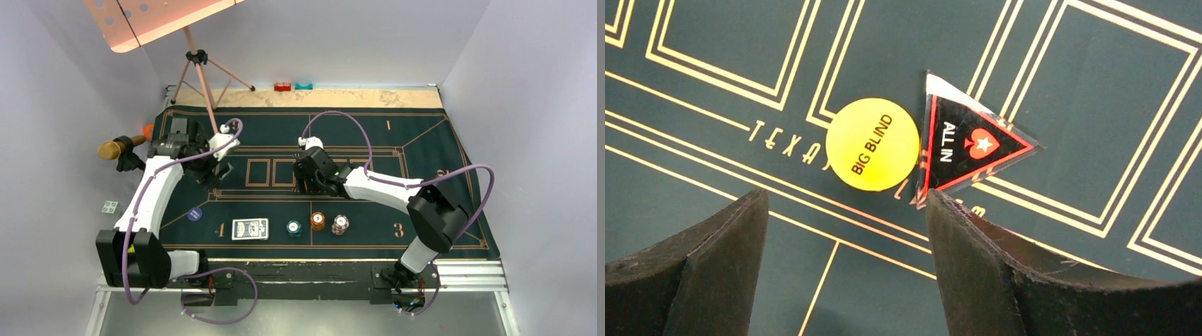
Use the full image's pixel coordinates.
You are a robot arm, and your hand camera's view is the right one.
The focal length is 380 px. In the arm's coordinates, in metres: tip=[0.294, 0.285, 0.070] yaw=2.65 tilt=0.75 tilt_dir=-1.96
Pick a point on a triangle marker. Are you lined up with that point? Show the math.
Triangle marker: at (964, 144)
Where the gripper would land if lowered vertically: (854, 194)
Error right in the picture ≈ 0.056 m
Error up in the picture ≈ 0.028 m
Picture right, in the arm's axes = (cos(yaw), sin(yaw)) = (cos(2.65), sin(2.65)) = (-0.882, 0.472)
Picture up, in the arm's axes = (-sin(yaw), cos(yaw)) = (-0.472, -0.882)
Move = error right × picture right + error up × picture up = 0.056 × (-0.882, 0.472) + 0.028 × (-0.472, -0.882) = (-0.063, 0.002) m
Target = tip + move = (0.294, 0.285) + (-0.063, 0.002) = (0.231, 0.287) m
Distance to move = √((-0.063)² + 0.002²) = 0.063 m
Lined up (within 0.02 m)? 0.063 ≥ 0.02, so no
